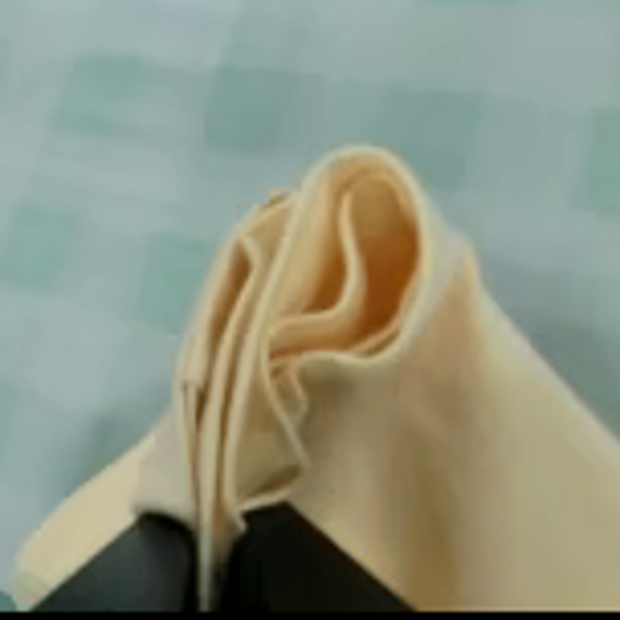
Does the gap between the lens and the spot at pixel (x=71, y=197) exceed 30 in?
no
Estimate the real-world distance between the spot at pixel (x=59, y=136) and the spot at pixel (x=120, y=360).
around 4.5 in
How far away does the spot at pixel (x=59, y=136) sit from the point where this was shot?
around 16.2 in
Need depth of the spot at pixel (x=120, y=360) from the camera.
around 14.3 in
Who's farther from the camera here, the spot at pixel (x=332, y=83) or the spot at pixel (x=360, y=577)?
the spot at pixel (x=332, y=83)
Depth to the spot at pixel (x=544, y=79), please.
around 13.4 in
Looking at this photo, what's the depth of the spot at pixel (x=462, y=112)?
around 13.7 in
